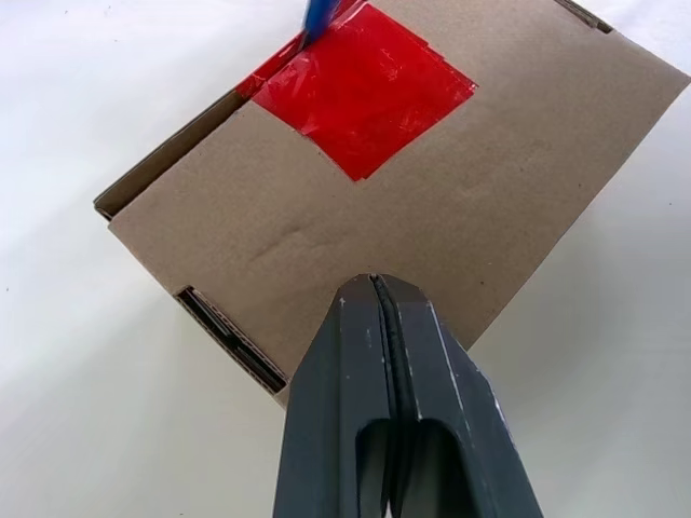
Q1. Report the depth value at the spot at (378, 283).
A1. 9 centimeters

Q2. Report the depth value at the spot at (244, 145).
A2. 11 centimeters

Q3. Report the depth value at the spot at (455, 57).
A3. 12 centimeters

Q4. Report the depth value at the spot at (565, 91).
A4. 12 centimeters

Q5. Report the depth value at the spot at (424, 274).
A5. 10 centimeters

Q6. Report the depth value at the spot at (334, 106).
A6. 12 centimeters

